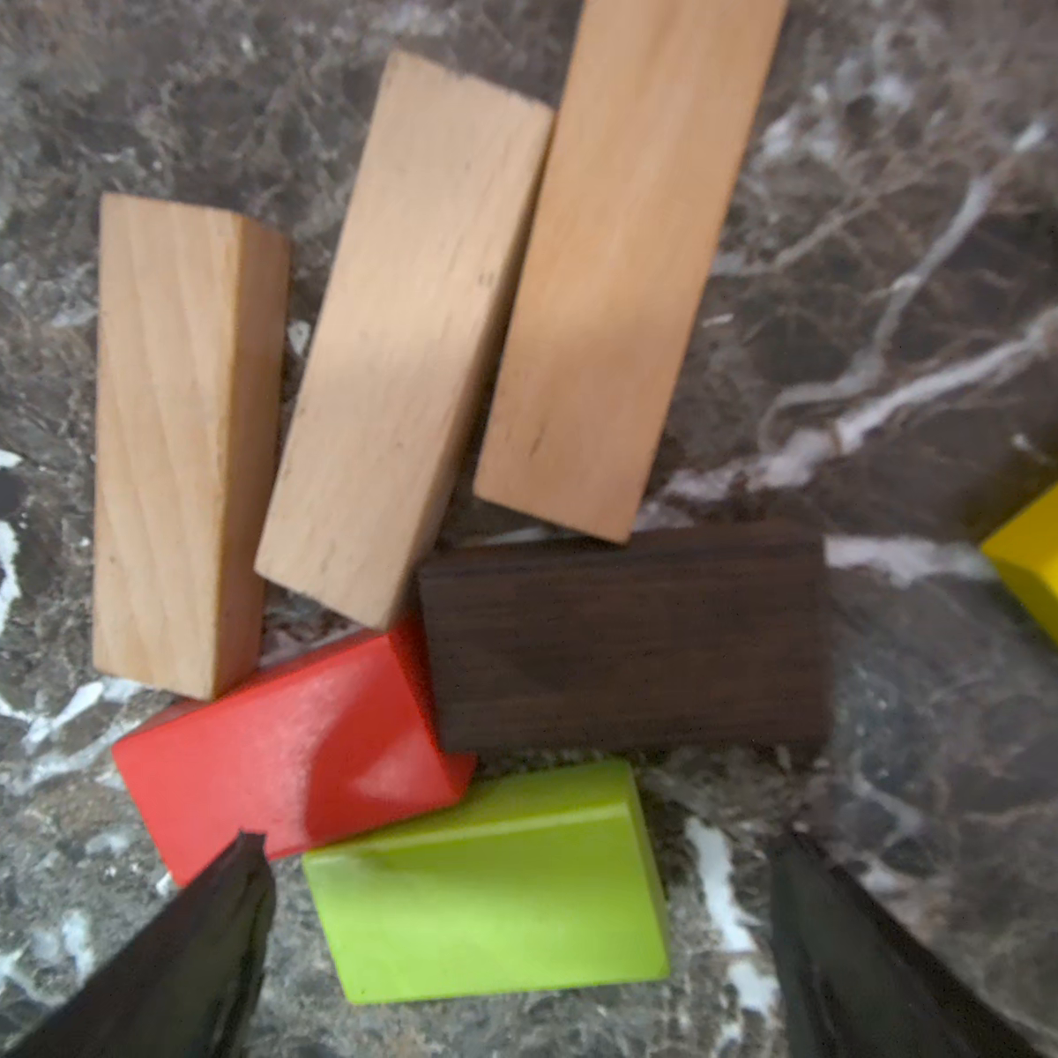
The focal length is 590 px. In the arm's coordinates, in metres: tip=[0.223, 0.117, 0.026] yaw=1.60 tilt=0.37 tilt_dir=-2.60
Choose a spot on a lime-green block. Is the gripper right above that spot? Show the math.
Lime-green block: pixel (490, 890)
Spot straight below the gripper: (523, 858)
Error right in the image ≈ -0.005 m
Error up in the image ≈ -0.007 m
Image right, in the arm's axes = (cos(yaw), sin(yaw)) = (cos(1.60), sin(1.60)) = (-0.029, 1.000)
Image up, in the arm's axes = (-sin(yaw), cos(yaw)) = (-1.000, -0.029)
Move = error right × image right + error up × image up = -0.005 × (-0.029, 1.000) + (-0.007) × (-1.000, -0.029) = (0.007, -0.005) m
Target = tip + move = (0.223, 0.117) + (0.007, -0.005) = (0.230, 0.112) m
Length of the move = √(0.007² + (-0.005)²) = 0.009 m
Lined up (within 0.02 m)? 0.009 < 0.02, so yes
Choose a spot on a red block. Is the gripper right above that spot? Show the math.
Red block: pixel (290, 749)
Spot straight below the gripper: (523, 858)
Error right in the image ≈ -0.041 m
Error up in the image ≈ 0.014 m
Image right, in the arm's axes = (cos(yaw), sin(yaw)) = (cos(1.60), sin(1.60)) = (-0.029, 1.000)
Image up, in the arm's axes = (-sin(yaw), cos(yaw)) = (-1.000, -0.029)
Move = error right × image right + error up × image up = -0.041 × (-0.029, 1.000) + 0.014 × (-1.000, -0.029) = (-0.013, -0.041) m
Target = tip + move = (0.223, 0.117) + (-0.013, -0.041) = (0.210, 0.076) m
Length of the move = √((-0.013)² + (-0.041)²) = 0.043 m
Lined up (within 0.02 m)? 0.043 ≥ 0.02, so no
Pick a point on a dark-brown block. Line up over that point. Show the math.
Dark-brown block: pixel (630, 637)
Spot straight below the gripper: (523, 858)
Error right in the image ≈ 0.016 m
Error up in the image ≈ 0.037 m
Image right, in the arm's axes = (cos(yaw), sin(yaw)) = (cos(1.60), sin(1.60)) = (-0.029, 1.000)
Image up, in the arm's axes = (-sin(yaw), cos(yaw)) = (-1.000, -0.029)
Move = error right × image right + error up × image up = 0.016 × (-0.029, 1.000) + 0.037 × (-1.000, -0.029) = (-0.037, 0.015) m
Target = tip + move = (0.223, 0.117) + (-0.037, 0.015) = (0.186, 0.132) m
Length of the move = √((-0.037)² + 0.015²) = 0.040 m
Already lined up (within 0.02 m)? 0.040 ≥ 0.02, so no
